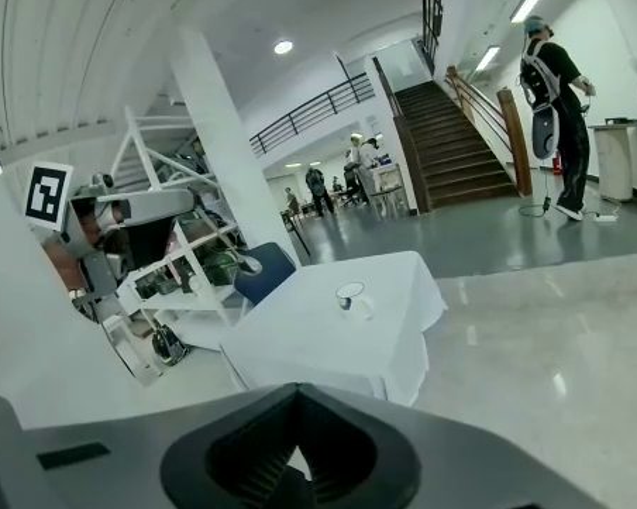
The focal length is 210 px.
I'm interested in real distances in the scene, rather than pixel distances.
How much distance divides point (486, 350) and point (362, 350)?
3.282 ft

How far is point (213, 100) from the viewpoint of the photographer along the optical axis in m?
1.319

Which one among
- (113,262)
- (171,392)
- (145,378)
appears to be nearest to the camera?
(113,262)

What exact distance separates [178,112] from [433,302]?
7501 mm

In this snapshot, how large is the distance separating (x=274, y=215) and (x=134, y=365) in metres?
2.909

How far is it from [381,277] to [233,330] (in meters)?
0.611

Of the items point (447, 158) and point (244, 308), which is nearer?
point (244, 308)

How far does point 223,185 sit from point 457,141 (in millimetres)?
3783

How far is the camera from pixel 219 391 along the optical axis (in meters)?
1.366

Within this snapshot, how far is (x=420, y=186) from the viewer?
270.3 cm

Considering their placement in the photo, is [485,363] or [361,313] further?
[485,363]

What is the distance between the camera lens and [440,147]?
329.4 cm

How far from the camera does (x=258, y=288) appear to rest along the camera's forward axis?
4.517 feet

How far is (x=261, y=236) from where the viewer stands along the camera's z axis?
1.559 m

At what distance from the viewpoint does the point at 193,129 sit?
1.450 meters

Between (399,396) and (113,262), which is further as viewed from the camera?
(399,396)

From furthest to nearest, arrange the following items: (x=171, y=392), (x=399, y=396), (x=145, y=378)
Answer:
(x=145, y=378), (x=171, y=392), (x=399, y=396)

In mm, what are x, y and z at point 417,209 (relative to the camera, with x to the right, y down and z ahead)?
(1353, -636, 2801)

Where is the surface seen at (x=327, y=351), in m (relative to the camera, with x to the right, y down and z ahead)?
(0.025, 0.239, 0.490)

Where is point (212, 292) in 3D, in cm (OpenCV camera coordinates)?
(-70.2, 23.9, 128.9)

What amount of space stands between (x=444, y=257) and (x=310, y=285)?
115.9 cm

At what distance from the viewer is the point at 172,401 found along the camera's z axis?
4.447 ft

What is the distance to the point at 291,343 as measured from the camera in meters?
0.576
